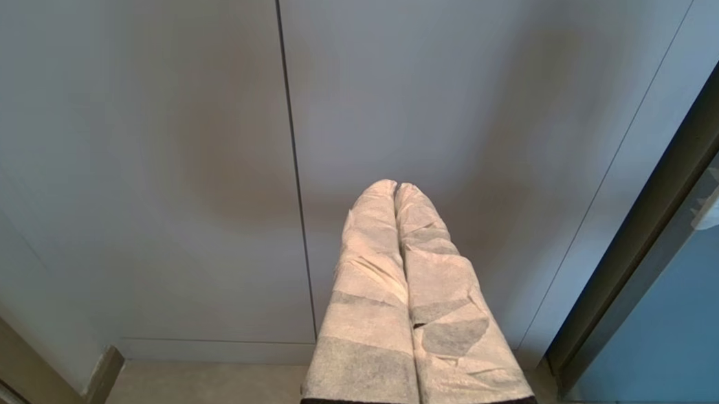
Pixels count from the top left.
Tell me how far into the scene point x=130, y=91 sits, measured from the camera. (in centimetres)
approx. 58.0 centimetres
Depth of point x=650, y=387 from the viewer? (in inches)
approx. 38.7 inches
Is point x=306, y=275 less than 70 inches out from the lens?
yes
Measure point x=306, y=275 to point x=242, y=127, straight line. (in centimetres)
approx. 34.0 centimetres
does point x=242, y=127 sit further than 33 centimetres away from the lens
yes
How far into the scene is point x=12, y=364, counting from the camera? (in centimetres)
approx. 74.0 centimetres
